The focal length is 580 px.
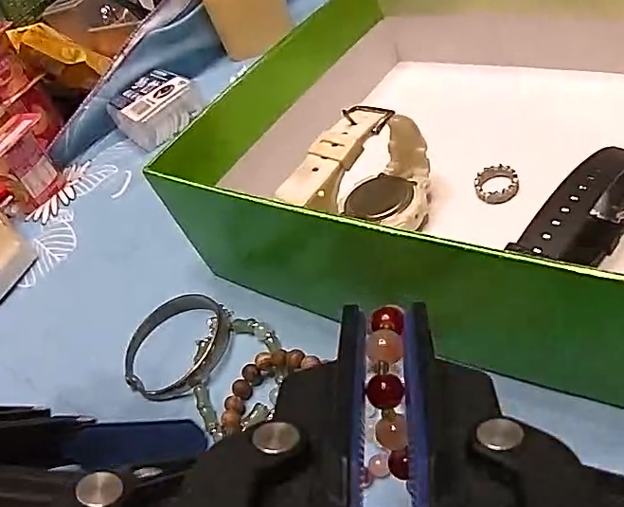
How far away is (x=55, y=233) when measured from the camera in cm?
40.4

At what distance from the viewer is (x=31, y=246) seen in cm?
38.7

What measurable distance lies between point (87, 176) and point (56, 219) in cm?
4.5

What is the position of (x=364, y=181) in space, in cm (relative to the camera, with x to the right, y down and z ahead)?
(2.5, -3.5, 28.3)

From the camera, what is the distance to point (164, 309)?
0.970ft

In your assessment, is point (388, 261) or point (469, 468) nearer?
point (469, 468)

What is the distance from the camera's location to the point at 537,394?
0.193 meters

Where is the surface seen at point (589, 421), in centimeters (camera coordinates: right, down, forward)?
(9.2, 6.0, 17.7)

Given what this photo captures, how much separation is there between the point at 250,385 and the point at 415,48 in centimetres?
24.8

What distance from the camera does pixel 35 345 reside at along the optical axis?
0.324 metres

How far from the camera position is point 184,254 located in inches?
12.89

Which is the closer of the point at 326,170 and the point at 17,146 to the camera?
the point at 326,170

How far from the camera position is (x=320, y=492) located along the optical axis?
3.05 inches

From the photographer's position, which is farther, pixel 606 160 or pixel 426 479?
pixel 606 160

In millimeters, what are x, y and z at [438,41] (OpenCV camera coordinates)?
(80, -136, 351)

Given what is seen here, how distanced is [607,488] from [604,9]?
0.278 metres

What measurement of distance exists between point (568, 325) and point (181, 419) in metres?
0.169

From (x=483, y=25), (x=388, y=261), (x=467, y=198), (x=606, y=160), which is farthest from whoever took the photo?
(x=483, y=25)

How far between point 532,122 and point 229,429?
0.215 metres

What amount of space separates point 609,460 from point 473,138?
19.0cm

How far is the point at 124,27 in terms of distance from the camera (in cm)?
52.7

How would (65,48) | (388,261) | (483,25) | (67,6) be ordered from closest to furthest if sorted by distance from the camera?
(388,261), (483,25), (65,48), (67,6)

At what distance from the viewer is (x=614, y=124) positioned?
263mm
